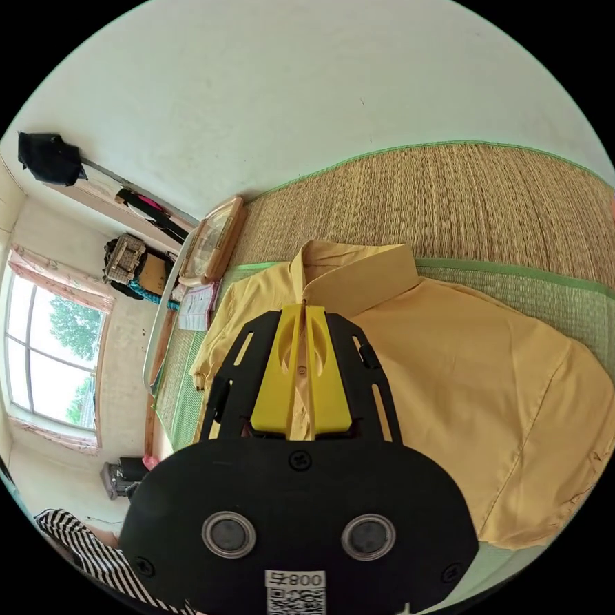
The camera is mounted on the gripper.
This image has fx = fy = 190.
* **the point at (x=380, y=221) compared to the point at (x=456, y=389), nearer:** The point at (x=456, y=389)
* **the point at (x=412, y=243) distance from viewpoint:** 28 centimeters
* **the point at (x=135, y=381) camera distance:** 224 centimeters
* **the point at (x=148, y=433) vs the point at (x=423, y=164) nearer:** The point at (x=423, y=164)
* **the point at (x=413, y=388) camera depth:** 22 centimeters
* **direct distance the point at (x=413, y=388)–the point at (x=456, y=389):** 6 centimeters
* **straight-line distance the point at (x=380, y=221) to the point at (x=412, y=243):** 8 centimeters
